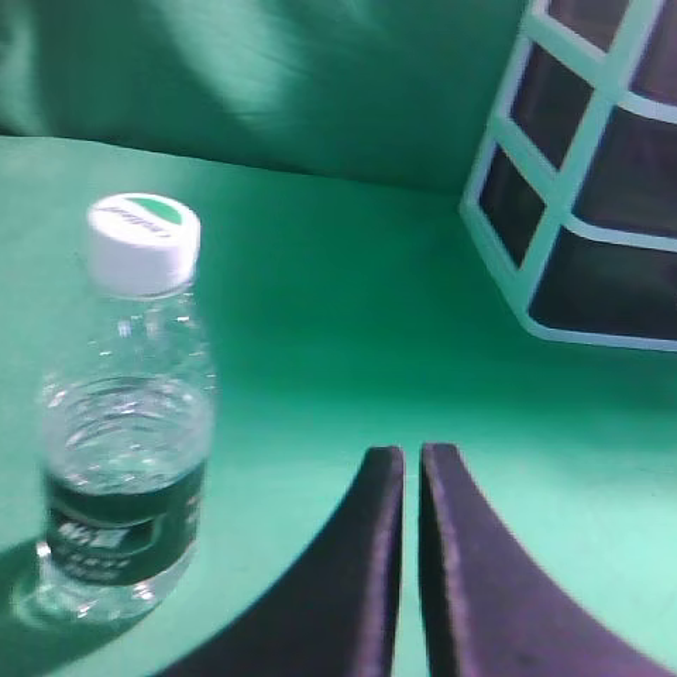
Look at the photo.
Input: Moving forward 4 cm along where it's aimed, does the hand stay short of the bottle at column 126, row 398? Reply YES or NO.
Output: YES
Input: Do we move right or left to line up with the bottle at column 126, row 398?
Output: left
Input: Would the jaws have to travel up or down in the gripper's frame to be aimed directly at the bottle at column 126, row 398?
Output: down
